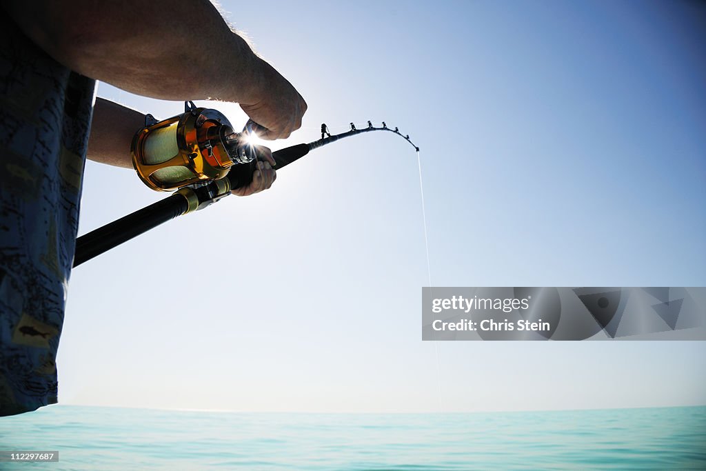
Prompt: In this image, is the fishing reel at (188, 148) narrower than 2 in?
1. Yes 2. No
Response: 2

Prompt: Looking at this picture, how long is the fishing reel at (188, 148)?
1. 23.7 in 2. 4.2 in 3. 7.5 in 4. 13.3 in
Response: 3

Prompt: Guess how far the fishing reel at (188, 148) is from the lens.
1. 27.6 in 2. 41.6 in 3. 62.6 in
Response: 2

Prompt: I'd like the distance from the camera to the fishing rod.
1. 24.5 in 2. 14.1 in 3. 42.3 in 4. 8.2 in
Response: 3

